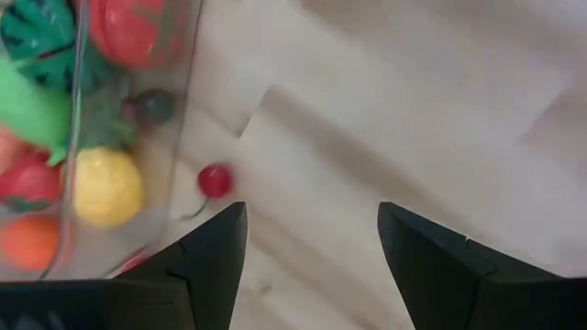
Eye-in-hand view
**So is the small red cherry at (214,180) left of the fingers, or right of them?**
left

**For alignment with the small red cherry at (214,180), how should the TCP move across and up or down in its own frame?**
Shift 62 mm left and 21 mm down.

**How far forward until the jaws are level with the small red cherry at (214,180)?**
82 mm in the pointing direction.

